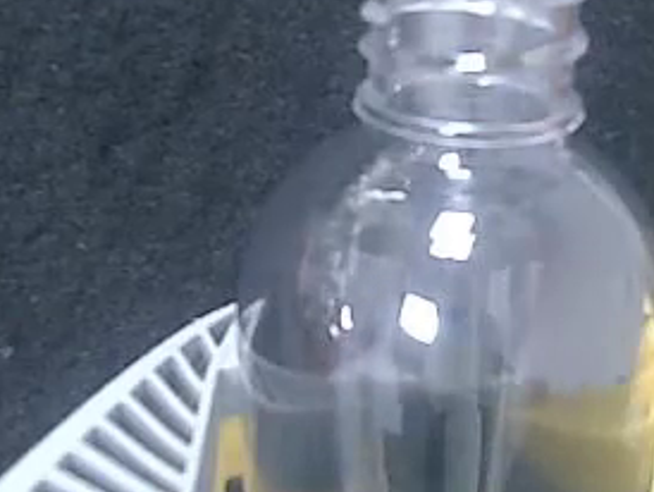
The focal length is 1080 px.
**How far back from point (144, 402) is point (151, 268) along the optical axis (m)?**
0.060

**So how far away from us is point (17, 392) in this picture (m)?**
0.167

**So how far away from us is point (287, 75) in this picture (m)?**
0.188

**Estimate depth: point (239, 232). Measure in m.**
0.178

